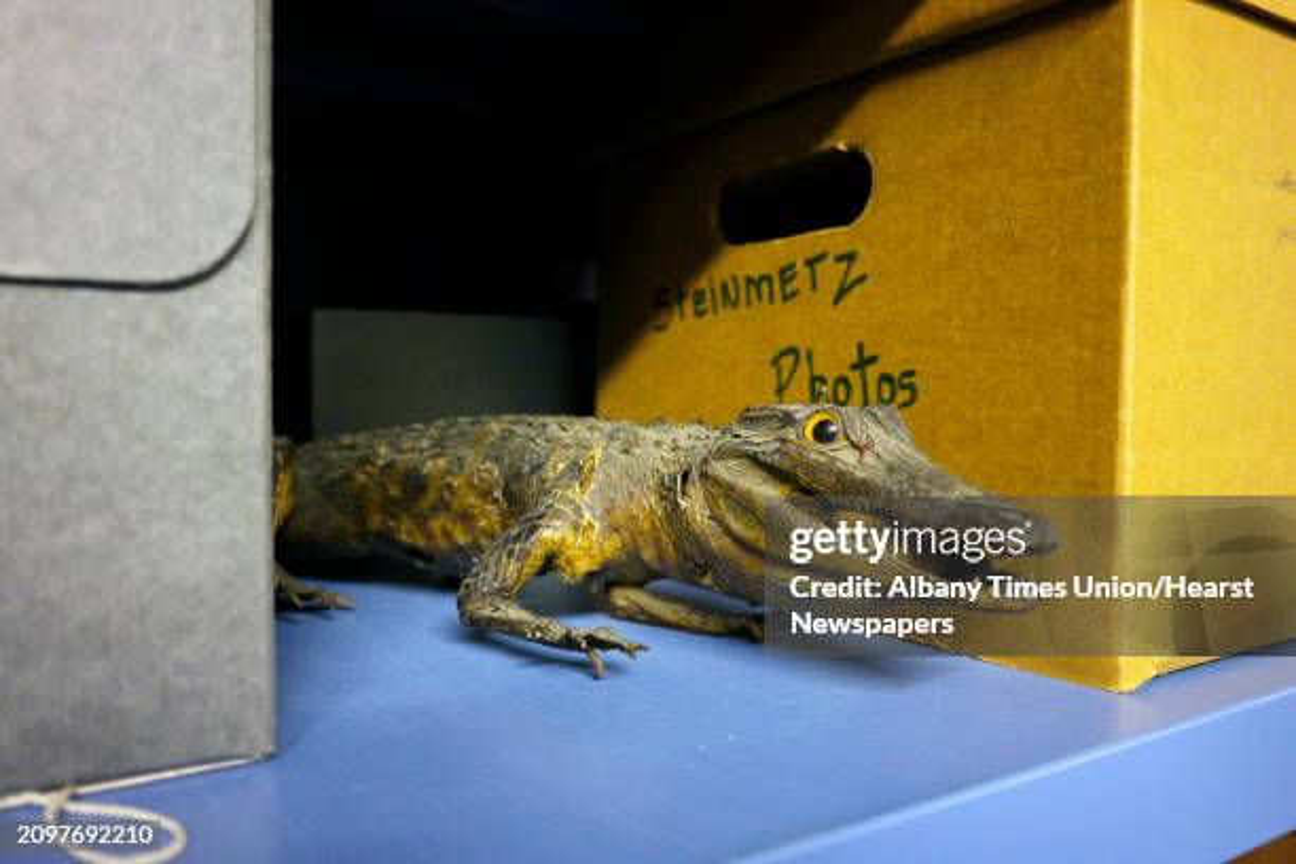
| distance from camera to the stuffed alligator | 520 mm |
| line length the stuffed alligator at [594, 507] to the box handle cutout at [797, 195] | 229 mm |
| 3D dist the spot at [9, 634] to the spot at [964, 507] | 287 mm |
